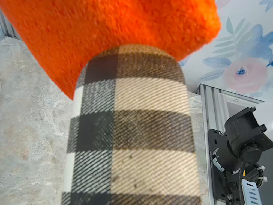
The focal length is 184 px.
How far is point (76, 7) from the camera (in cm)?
8.7
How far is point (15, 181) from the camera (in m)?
0.366
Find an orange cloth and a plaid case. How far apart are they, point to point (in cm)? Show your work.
Orange cloth: pixel (98, 14), depth ≈ 8.6 cm
Plaid case: pixel (132, 162), depth ≈ 7.1 cm
Difference in the image plane ≈ 6.4 cm
Depth difference = 8.6 - 7.1 = 1.5 cm
Straight-line distance = sqrt(difference in the image plane^2 + depth difference^2) = sqrt(6.4^2 + 1.5^2) = 6.6 cm
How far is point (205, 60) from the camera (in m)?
0.617
